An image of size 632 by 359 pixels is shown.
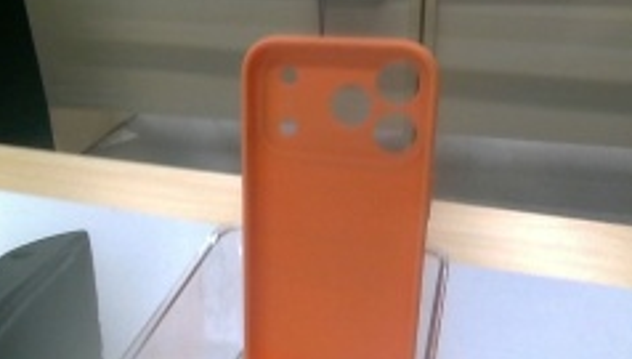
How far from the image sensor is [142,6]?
1536mm

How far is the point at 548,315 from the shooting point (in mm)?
298

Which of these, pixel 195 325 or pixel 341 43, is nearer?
pixel 341 43

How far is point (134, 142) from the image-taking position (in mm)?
2125

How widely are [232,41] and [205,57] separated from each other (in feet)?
0.305

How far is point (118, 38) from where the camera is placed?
62.95 inches

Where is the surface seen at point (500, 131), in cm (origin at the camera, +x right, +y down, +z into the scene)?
(46.9, -12.0, 147.1)

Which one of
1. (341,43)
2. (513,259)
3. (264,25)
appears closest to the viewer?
(341,43)

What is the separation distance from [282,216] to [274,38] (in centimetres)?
7.2

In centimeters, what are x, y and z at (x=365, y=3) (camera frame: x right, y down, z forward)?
(11.7, -41.6, 139.8)

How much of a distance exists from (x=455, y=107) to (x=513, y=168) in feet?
1.345

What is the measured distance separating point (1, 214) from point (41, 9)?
4.626 feet

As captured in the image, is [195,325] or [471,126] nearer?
[195,325]

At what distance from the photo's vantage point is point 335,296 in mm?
244

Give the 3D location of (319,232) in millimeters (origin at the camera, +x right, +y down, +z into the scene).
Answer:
(2, 22, 240)

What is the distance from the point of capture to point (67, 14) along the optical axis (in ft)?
5.260

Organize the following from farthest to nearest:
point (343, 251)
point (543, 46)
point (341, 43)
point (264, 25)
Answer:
1. point (264, 25)
2. point (543, 46)
3. point (343, 251)
4. point (341, 43)

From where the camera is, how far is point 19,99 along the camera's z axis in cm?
136.1

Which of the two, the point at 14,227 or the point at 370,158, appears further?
the point at 14,227

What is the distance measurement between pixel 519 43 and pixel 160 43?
91.6 cm

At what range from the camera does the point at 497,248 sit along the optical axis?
0.387 meters

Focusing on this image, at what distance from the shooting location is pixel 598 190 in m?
1.647

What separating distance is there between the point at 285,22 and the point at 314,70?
4.195 ft
